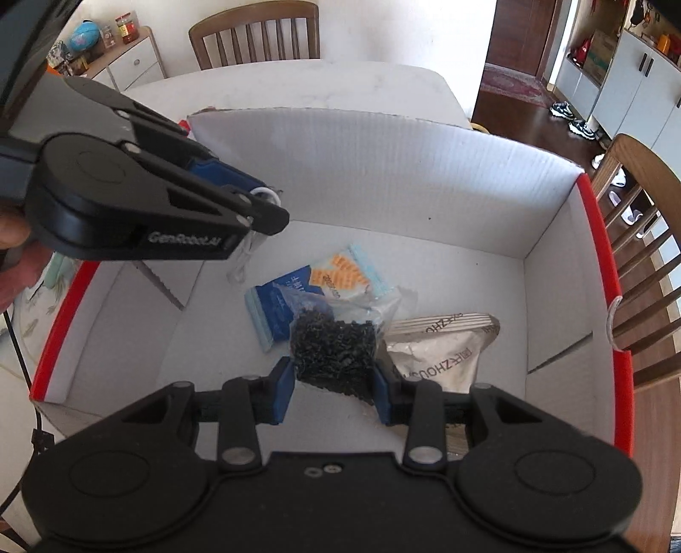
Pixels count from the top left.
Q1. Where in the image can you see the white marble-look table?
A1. column 297, row 85

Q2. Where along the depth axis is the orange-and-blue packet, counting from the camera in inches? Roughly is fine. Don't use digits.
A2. Nine inches.

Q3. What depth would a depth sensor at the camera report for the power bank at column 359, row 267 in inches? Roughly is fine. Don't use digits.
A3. Not in this picture.

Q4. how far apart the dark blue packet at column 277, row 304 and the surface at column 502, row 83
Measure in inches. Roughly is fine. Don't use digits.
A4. One hundred six inches.

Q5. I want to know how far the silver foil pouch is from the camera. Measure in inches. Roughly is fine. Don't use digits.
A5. Seven inches.

